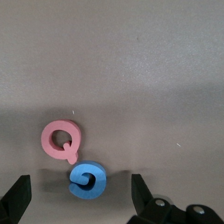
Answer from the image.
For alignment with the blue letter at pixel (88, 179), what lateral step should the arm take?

0.7 centimeters right

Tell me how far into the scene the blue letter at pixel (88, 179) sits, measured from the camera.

15.2 centimeters

